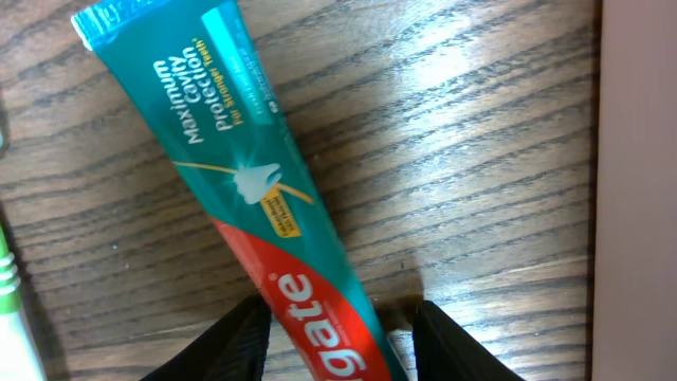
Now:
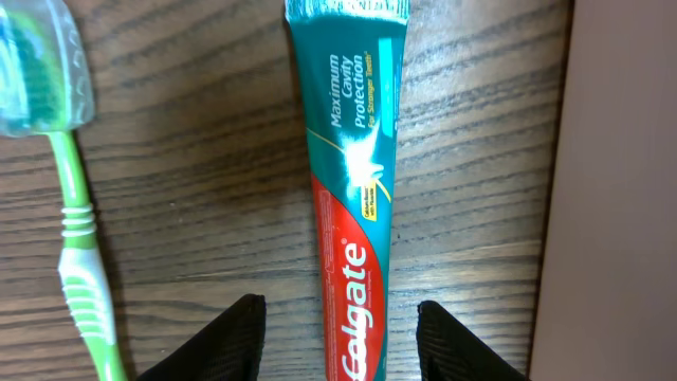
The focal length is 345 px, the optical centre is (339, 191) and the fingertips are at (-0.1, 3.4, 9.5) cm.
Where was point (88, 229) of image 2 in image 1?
[8, 286]
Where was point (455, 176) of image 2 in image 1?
[467, 182]
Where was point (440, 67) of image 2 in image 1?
[434, 44]
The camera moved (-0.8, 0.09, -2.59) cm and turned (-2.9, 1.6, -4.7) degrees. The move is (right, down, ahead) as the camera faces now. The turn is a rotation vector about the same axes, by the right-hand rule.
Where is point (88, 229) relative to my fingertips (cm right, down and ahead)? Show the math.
Same point in image 1: (8, 286)
Lens distortion: small
Without the rotation = (8, 286) rotated by (2.9, -1.6, 4.7) degrees = (-13, 242)
Parallax in x = -13 - 88 = -101 px
Pixels from centre = -13 - 339 = -352 px
Depth = (focal length * move right - pixels from centre * move ahead) / parallax = (345 * (-0.8) - (-352) * (-2.59)) / (-101) = (-276 - 911.68) / (-101) = -1187.68 / (-101) = 11.8 cm
Right of the camera = (x - centre x) * depth / focal length = (88 - 339) * 11.8 / 345 = -8.6 cm
Down from the camera = (y - centre y) * depth / focal length = (229 - 191) * 11.8 / 345 = 1.3 cm
Offset = (right, down, depth) - fingertips = (-8.6, 1.3, 11.8) - (-0.1, 3.4, 9.5) = (-8.5, -2.1, 2.3) cm
Between the fingers? no
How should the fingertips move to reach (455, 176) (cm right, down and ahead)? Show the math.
Same point in image 1: (467, 182)
Lens distortion: small
Without the rotation = (467, 182) rotated by (2.9, -1.6, 4.7) degrees = (457, 175)
Parallax in x = 457 - 455 = 2 px, too small to triangulate
Depth by eye ~ 11.9 cm
Right of the camera = (x - centre x) * depth / focal length = (455 - 339) * 11.9 / 345 = 4.0 cm
Down from the camera = (y - centre y) * depth / focal length = (176 - 191) * 11.9 / 345 = -0.5 cm
Offset = (right, down, depth) - fingertips = (4.0, -0.5, 11.9) - (-0.1, 3.4, 9.5) = (4.1, -3.9, 2.4) cm
Between the fingers? no
